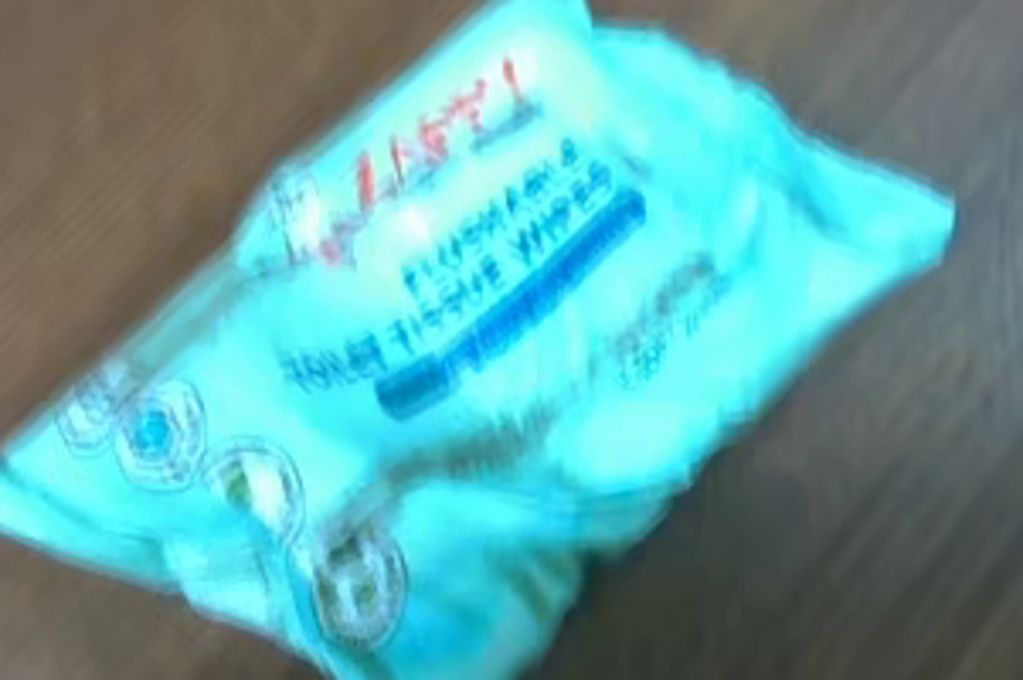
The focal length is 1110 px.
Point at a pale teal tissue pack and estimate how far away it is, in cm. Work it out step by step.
Position in the image: (440, 341)
Endpoints: (205, 615), (712, 61)
Size in pixels = √((712 − 205)² + (615 − 61)²) = 751 px
True size ≈ 10.6 cm
Distance = focal length × true size / size in pixels = 1110 × 10.6 / 751 = 15.7 cm
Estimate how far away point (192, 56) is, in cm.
18.6
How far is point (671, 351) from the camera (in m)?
0.150
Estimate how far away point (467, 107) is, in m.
0.157
